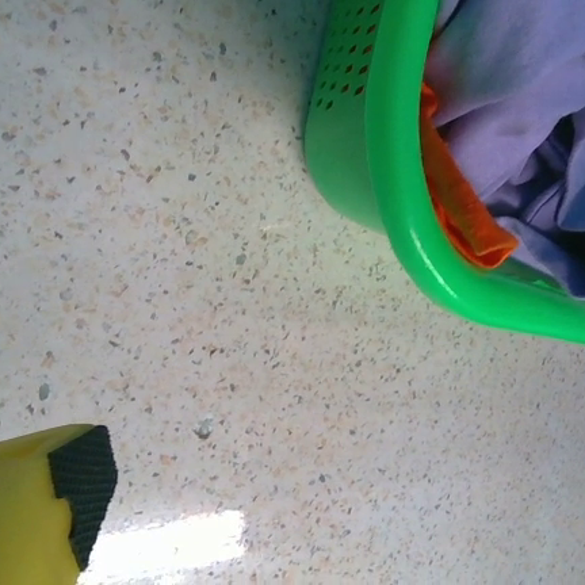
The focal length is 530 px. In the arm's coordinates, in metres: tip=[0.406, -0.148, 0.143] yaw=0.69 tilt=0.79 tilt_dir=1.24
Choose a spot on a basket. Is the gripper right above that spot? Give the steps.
Basket: pixel (386, 138)
Where the gripper would land: (123, 329)
Offset right in the picture ≈ 0.040 m
Offset up in the picture ≈ 0.061 m
Picture right, in the arm's axes = (cos(yaw), sin(yaw)) = (cos(0.69), sin(0.69)) = (0.771, 0.637)
Picture up, in the arm's axes = (-sin(yaw), cos(yaw)) = (-0.637, 0.771)
Move = offset right · picture right + offset up · picture up = 0.040 · (0.771, 0.637) + 0.061 · (-0.637, 0.771) = (-0.008, 0.073) m
Target = tip + move = (0.406, -0.148) + (-0.008, 0.073) = (0.398, -0.075) m
Length of the move = √((-0.008)² + 0.073²) = 0.073 m
Lined up (within 0.02 m)? 0.073 ≥ 0.02, so no
